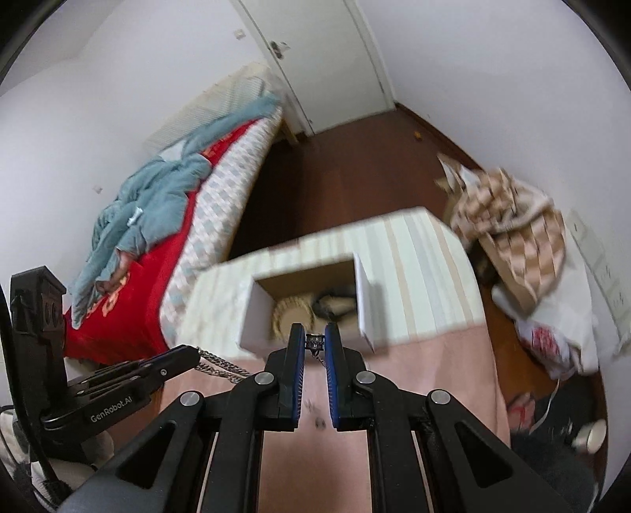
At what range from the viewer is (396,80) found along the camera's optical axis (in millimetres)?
1526

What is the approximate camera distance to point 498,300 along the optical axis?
614mm

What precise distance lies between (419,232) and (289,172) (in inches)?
62.03

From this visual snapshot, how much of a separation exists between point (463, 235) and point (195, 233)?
819mm

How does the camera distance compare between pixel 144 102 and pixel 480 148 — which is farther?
pixel 144 102

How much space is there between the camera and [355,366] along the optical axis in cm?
8.6

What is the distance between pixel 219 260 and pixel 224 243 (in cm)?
6.5

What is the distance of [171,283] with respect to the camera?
1.866 feet

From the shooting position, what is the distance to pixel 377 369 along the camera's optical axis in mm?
298

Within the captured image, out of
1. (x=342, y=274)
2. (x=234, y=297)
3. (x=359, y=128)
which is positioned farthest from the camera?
(x=359, y=128)

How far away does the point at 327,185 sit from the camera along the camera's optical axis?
57.27 inches

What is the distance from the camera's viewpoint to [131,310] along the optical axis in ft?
1.801

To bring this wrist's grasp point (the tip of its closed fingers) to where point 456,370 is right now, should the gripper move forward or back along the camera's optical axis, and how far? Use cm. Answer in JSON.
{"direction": "forward", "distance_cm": 12.2}

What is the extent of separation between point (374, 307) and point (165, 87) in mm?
2635

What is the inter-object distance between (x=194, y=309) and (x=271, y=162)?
1.867m

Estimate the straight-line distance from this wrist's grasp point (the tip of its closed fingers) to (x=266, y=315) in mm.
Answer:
292

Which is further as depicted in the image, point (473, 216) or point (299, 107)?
point (299, 107)

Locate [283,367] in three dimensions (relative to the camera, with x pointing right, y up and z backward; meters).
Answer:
(-0.011, -0.037, -0.085)

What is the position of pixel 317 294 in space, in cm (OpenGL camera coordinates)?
(0.6, -4.3, -41.1)

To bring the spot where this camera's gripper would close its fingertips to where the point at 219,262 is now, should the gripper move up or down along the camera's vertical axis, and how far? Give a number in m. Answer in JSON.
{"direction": "up", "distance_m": 0.055}

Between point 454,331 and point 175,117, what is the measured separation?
267.3 cm

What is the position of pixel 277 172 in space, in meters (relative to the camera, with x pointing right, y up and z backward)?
(-0.299, 0.785, -1.865)

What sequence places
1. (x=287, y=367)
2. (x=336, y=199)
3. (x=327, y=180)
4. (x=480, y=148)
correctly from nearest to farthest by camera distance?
(x=287, y=367), (x=480, y=148), (x=336, y=199), (x=327, y=180)

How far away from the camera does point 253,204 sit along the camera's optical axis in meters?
1.670

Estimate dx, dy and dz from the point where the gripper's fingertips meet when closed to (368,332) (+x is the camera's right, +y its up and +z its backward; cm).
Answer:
(6.6, -4.2, -15.7)

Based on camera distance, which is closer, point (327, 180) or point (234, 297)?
point (234, 297)

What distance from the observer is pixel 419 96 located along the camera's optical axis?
50.75 inches
